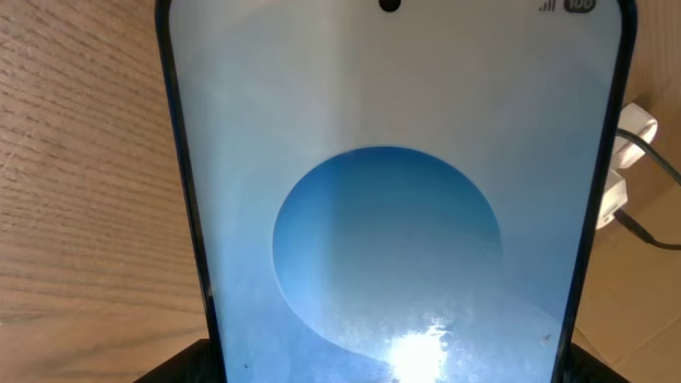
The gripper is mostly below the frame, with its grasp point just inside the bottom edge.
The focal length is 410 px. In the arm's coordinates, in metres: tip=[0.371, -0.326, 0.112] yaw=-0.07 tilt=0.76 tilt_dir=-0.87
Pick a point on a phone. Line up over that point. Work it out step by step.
Phone: at (394, 116)
Going straight down, the gripper lands at: (386, 364)
Offset right in the picture ≈ 0.017 m
Offset up in the picture ≈ 0.048 m
Picture right, in the arm's axes = (cos(yaw), sin(yaw)) = (cos(-0.07), sin(-0.07)) = (0.998, -0.070)
Picture up, in the arm's axes = (-sin(yaw), cos(yaw)) = (0.070, 0.998)
Move = offset right * picture right + offset up * picture up = 0.017 * (0.998, -0.070) + 0.048 * (0.070, 0.998) = (0.020, 0.047) m
Goal = tip + move = (0.371, -0.326) + (0.020, 0.047) = (0.391, -0.279) m
Distance to move = sqrt(0.020^2 + 0.047^2) = 0.051 m
Already lined up (within 0.02 m)? 0.051 >= 0.02, so no
